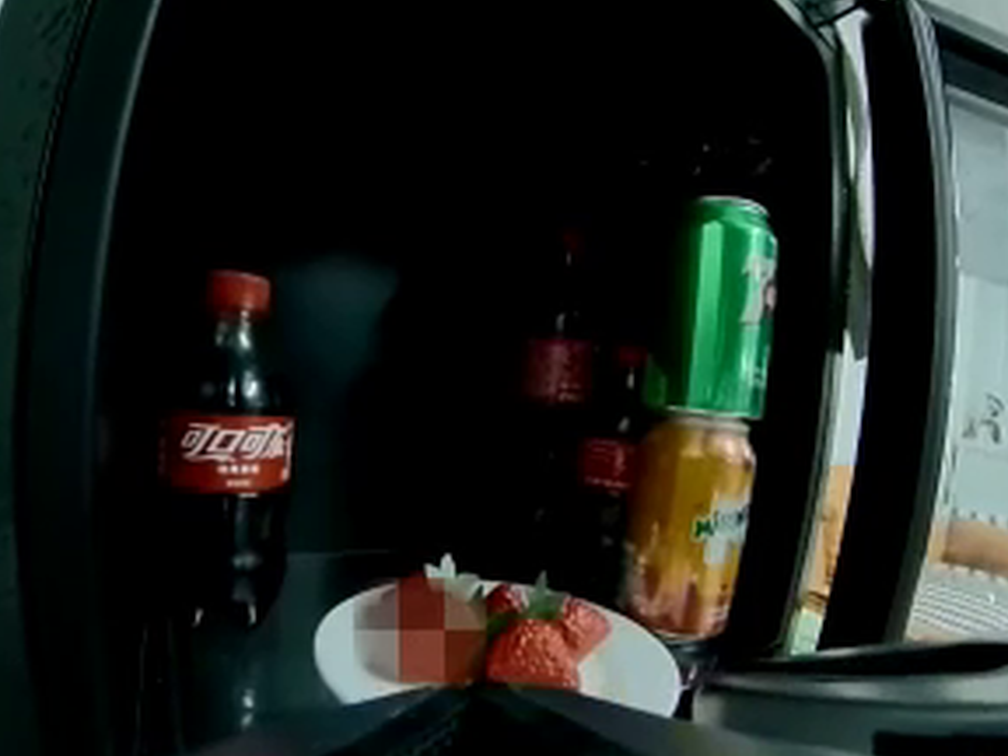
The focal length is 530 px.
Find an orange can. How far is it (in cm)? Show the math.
Position in the image: (680, 544)
Edges: (632, 517), (743, 533)
Apparent span = sqrt((743 - 632)^2 + (533 - 517)^2) = 112 px
Physical span ≈ 5.8 cm
Depth = focal length * physical span / apparent span = 530 * 5.8 / 112 = 27.4 cm
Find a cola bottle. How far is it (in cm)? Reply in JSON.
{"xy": [229, 432], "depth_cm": 20.6}
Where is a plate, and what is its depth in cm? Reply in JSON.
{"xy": [635, 673], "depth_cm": 19.6}
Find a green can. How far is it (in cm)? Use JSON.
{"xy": [726, 250], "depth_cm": 23.4}
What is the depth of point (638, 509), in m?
0.27
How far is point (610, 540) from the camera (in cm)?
29.7
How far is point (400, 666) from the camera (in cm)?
19.1
